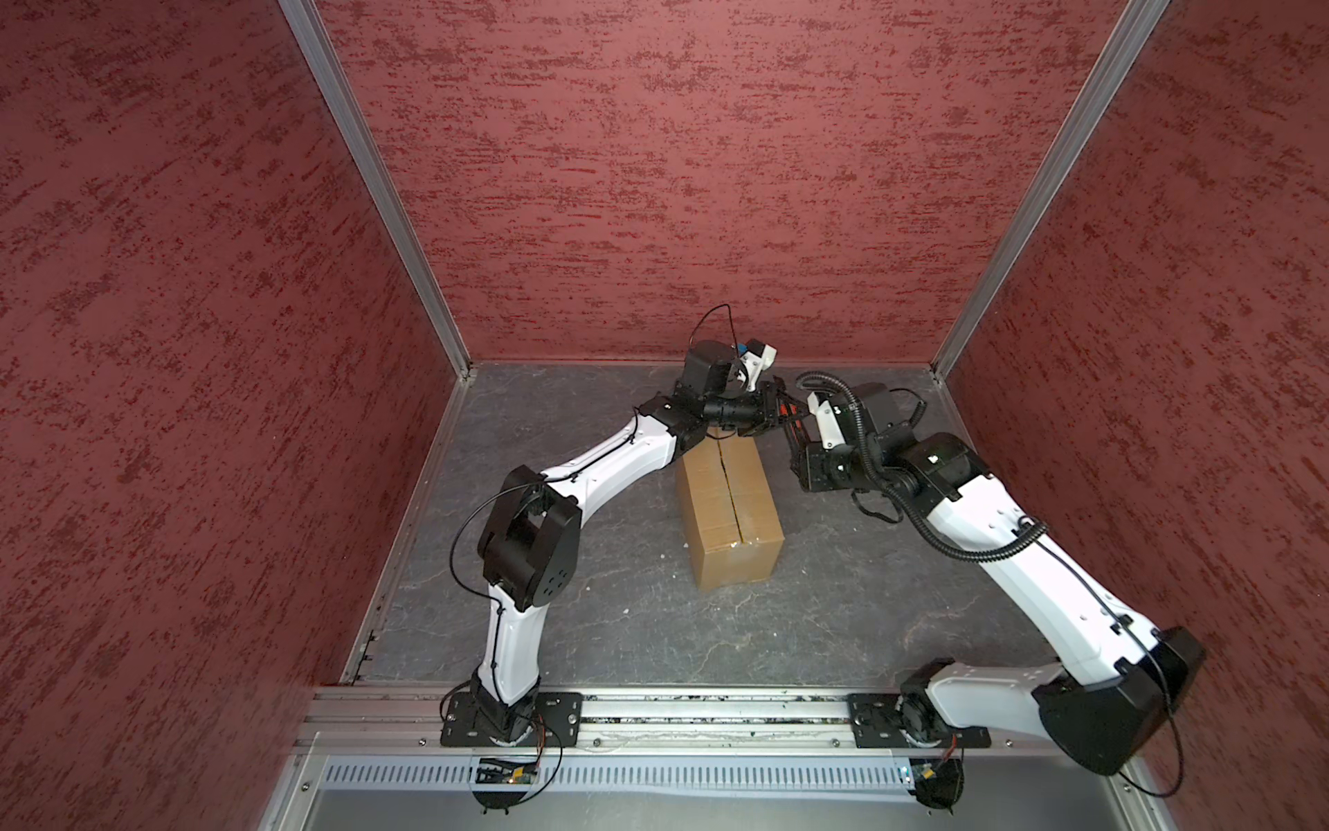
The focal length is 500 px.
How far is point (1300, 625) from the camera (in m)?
0.55
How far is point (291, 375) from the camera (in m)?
0.72
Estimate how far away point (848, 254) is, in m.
1.02
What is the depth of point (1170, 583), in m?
0.68
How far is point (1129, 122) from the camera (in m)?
0.76
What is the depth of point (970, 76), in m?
0.79
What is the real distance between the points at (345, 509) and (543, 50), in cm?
79.6
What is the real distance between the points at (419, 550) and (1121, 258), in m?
1.27
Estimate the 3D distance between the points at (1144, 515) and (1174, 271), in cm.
34.4
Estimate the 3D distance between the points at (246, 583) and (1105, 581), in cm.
124.5
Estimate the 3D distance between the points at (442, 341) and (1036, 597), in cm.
119.0
